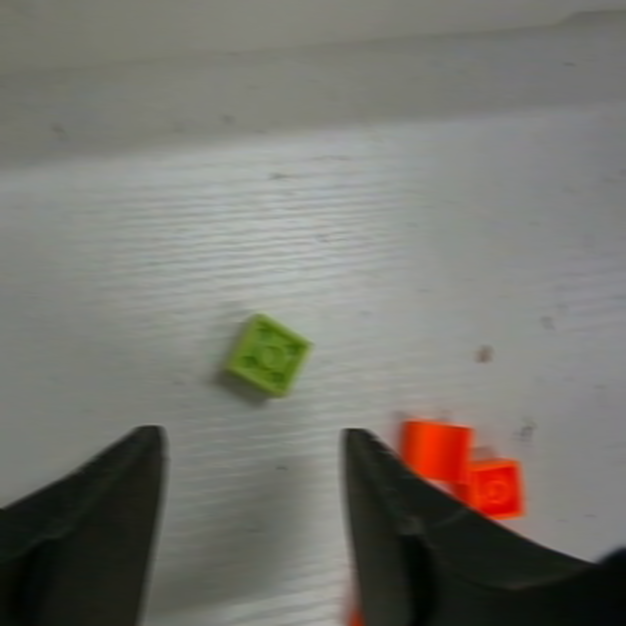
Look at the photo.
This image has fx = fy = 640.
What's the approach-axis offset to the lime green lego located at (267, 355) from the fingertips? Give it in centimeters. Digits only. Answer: 2.4
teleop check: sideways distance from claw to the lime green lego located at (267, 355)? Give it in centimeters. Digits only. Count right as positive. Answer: 0.1
